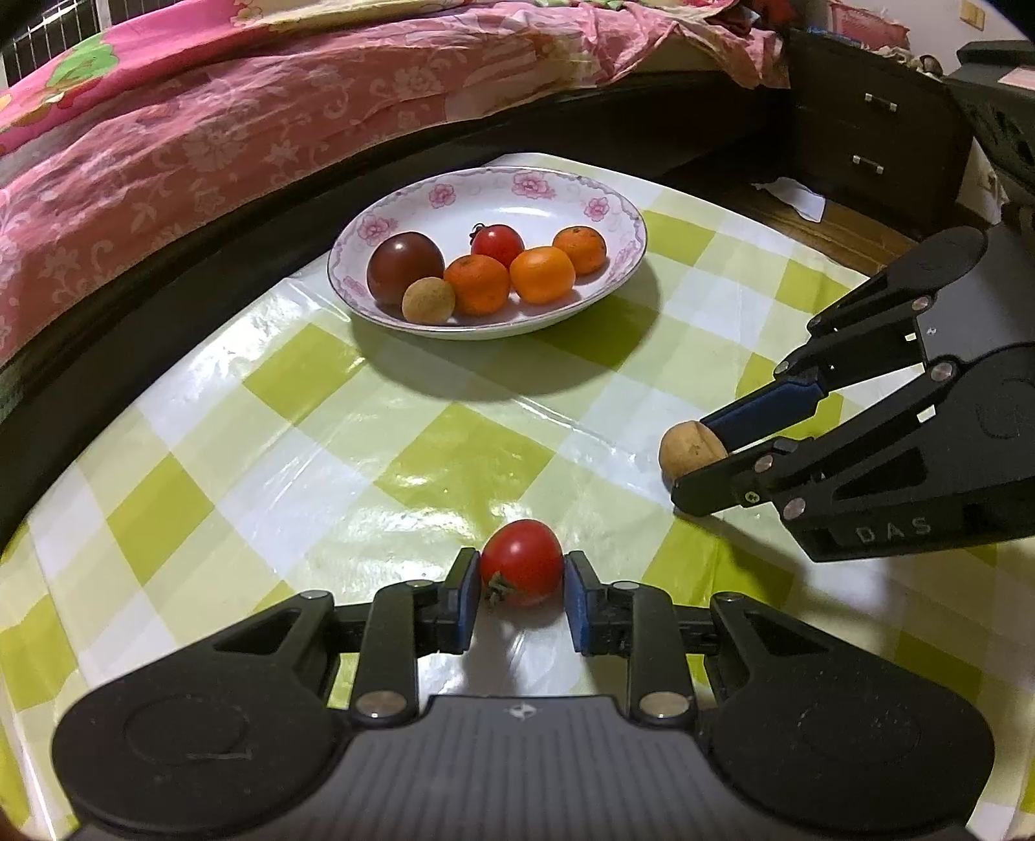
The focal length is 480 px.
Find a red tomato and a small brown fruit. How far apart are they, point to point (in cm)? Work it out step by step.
Red tomato: at (521, 561), depth ≈ 14.7 cm
Small brown fruit: at (427, 299), depth ≈ 21.8 cm
Difference across the image ≈ 11.5 cm
Depth difference = 21.8 - 14.7 = 7.1 cm
Total distance = √(difference across the image² + depth difference²) = √(11.5² + 7.1²) = 13.5 cm
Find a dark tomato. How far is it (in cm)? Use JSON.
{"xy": [405, 267], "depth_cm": 23.0}
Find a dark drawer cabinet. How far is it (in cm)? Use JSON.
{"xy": [867, 175], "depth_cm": 89.9}
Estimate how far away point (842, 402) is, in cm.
21.1
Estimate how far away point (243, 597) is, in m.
0.165
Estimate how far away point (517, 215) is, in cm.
30.7
